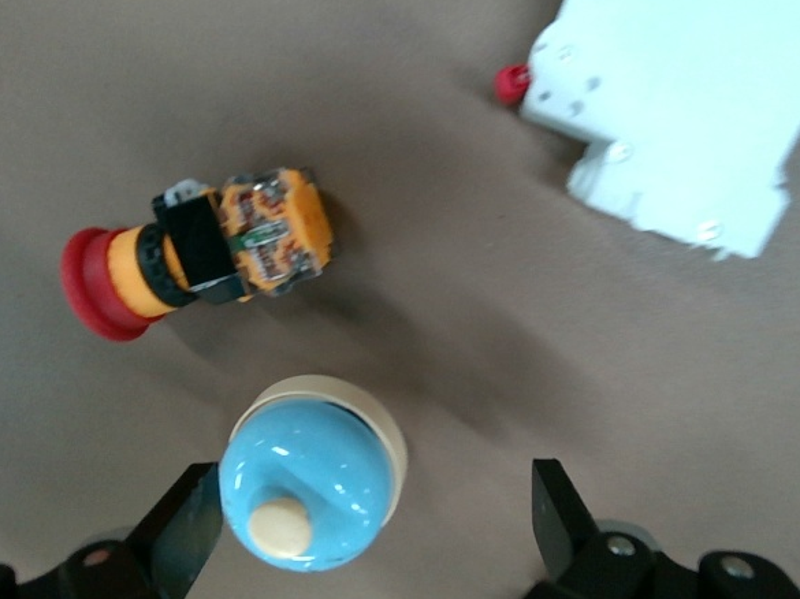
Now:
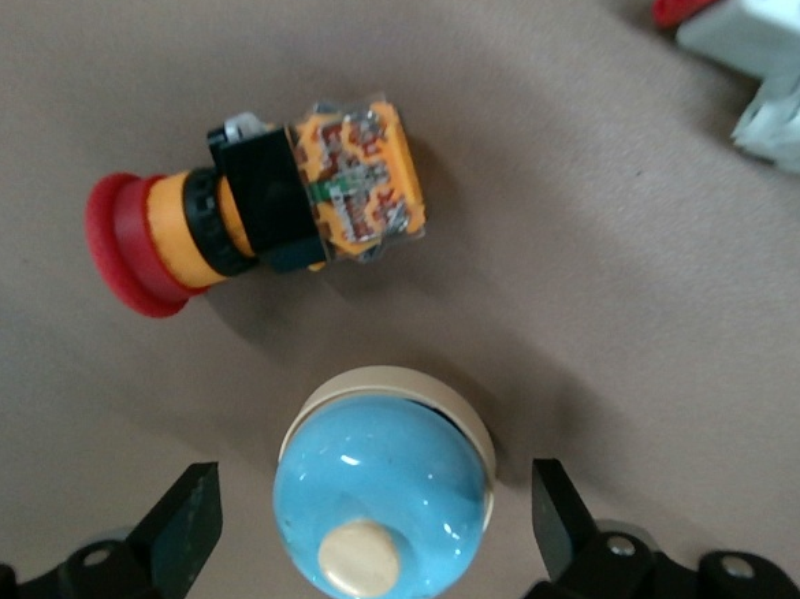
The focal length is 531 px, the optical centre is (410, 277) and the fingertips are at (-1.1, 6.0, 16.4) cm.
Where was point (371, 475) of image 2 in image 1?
[294, 463]
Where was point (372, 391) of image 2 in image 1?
[299, 396]
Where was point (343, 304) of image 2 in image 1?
[276, 324]
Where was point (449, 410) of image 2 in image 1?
[359, 410]
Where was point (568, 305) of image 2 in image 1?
[457, 321]
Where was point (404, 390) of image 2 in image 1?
[323, 394]
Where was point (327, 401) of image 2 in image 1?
[265, 403]
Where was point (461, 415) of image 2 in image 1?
[371, 413]
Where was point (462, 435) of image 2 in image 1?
[370, 430]
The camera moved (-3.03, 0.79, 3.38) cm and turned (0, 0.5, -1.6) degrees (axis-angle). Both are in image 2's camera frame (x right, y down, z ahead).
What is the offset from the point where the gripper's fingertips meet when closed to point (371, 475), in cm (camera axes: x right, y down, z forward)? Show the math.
Match in image 1: (294, 463)
Lens distortion: small
Corrected for the turn = (294, 463) rotated by (0, -0.5, 1.6) degrees = (284, 460)
Shift in x = 284 - 371 = -87 px
Pixels from centre = 284 - 410 = -126 px
Depth = (focal length * move right - pixels from centre * move ahead) / shift = (531 * (-3.03) - (-126) * 3.38) / (-87) = (-1608.93 - (-425.88)) / (-87) = -1183.05 / (-87) = 13.6 cm
Right of the camera = (x - centre x) * depth / focal length = (371 - 410) * 13.6 / 531 = -1.0 cm
Down from the camera = (y - centre y) * depth / focal length = (475 - 277) * 13.6 / 531 = 5.1 cm
From the fingertips = (right, down, depth) - fingertips = (-1.0, 5.1, 13.6) - (-1.1, 6.0, 16.4) = (0.1, -0.9, -2.8) cm
Between the fingers? maybe
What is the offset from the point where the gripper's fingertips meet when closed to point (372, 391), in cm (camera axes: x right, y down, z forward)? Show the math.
Match in image 1: (299, 396)
Lens distortion: small
Corrected for the turn = (299, 396) rotated by (0, -0.5, 1.6) degrees = (291, 393)
Shift in x = 291 - 372 = -81 px
Pixels from centre = 291 - 410 = -119 px
Depth = (focal length * move right - pixels from centre * move ahead) / shift = (531 * (-3.03) - (-119) * 3.38) / (-81) = (-1608.93 - (-402.22)) / (-81) = -1206.71 / (-81) = 14.9 cm
Right of the camera = (x - centre x) * depth / focal length = (372 - 410) * 14.9 / 531 = -1.1 cm
Down from the camera = (y - centre y) * depth / focal length = (391 - 277) * 14.9 / 531 = 3.2 cm
From the fingertips = (right, down, depth) - fingertips = (-1.1, 3.2, 14.9) - (-1.1, 6.0, 16.4) = (0.0, -2.8, -1.5) cm
Between the fingers? no
